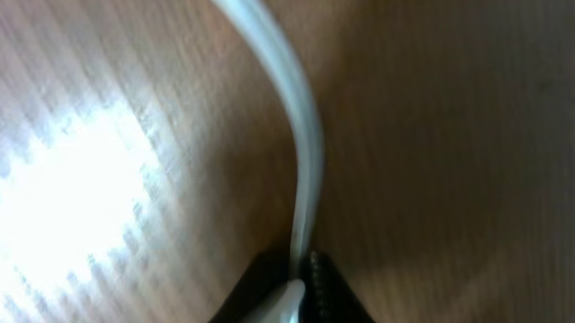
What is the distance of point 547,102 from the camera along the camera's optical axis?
95 millimetres

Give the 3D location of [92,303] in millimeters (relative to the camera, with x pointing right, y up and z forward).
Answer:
(-53, -39, 92)

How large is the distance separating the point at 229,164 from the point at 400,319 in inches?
3.05

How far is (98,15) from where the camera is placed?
0.234 feet

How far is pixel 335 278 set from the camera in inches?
2.96

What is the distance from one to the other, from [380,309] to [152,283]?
0.07 m

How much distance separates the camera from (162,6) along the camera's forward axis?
0.238 ft

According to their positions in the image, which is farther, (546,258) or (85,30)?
(546,258)

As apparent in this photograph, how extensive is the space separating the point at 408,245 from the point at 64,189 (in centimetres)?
9.5

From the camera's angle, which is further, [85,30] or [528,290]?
[528,290]

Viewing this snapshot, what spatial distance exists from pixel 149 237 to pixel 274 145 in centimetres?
4.1

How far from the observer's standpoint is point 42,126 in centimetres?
7.6

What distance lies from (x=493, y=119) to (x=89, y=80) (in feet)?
0.35

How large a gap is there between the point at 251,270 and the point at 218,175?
0.03 m

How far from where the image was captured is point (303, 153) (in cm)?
8.6

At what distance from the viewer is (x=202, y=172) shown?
3.35 inches

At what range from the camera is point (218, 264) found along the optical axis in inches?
3.70

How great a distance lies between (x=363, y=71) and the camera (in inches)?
3.30

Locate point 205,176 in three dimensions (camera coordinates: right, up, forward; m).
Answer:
(-0.021, -0.004, 0.086)

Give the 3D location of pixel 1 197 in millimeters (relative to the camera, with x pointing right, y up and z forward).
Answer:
(-68, -9, 80)
